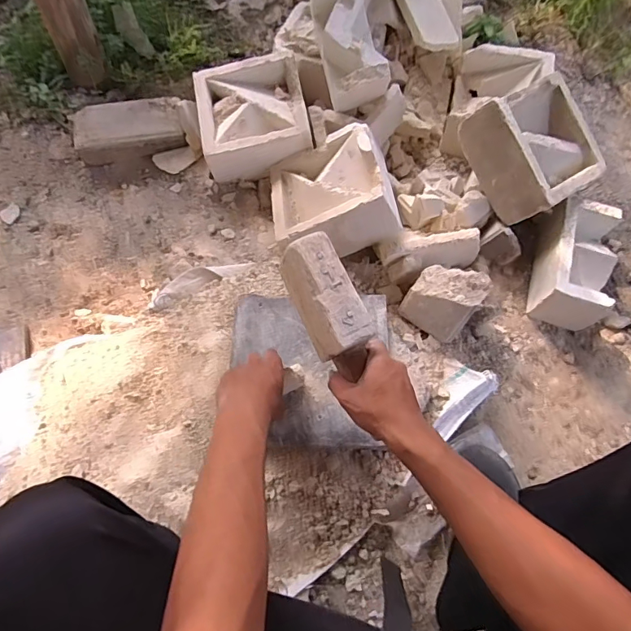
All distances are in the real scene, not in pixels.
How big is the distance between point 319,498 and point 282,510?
5.6 centimetres

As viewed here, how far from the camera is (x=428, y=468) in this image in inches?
17.33

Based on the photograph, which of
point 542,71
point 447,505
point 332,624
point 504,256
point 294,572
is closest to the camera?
point 332,624

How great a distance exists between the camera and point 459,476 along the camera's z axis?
426 millimetres

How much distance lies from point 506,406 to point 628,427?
0.19 metres

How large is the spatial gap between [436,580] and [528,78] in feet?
3.15

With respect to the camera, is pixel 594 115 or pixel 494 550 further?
pixel 594 115

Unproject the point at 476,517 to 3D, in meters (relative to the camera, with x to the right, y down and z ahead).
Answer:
(0.141, 0.178, 0.396)

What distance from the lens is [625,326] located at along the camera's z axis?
0.80 meters

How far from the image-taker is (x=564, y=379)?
2.558 ft

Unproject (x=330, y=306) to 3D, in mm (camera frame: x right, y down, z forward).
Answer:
(17, -8, 515)

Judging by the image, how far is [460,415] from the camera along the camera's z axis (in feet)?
2.29

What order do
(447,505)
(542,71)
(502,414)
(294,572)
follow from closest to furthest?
1. (447,505)
2. (294,572)
3. (502,414)
4. (542,71)

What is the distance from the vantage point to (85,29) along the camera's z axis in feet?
3.08

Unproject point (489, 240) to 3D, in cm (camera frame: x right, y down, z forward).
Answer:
(31.5, -13.3, 83.9)

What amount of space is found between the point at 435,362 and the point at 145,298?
52.1 cm

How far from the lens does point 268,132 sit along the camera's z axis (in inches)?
33.62

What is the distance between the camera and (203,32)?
3.578 feet

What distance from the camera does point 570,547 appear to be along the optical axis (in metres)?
0.36

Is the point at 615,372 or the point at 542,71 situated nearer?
the point at 615,372

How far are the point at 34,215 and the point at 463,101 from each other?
2.983ft

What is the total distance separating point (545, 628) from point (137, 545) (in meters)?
0.31

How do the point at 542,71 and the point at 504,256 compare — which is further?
the point at 542,71
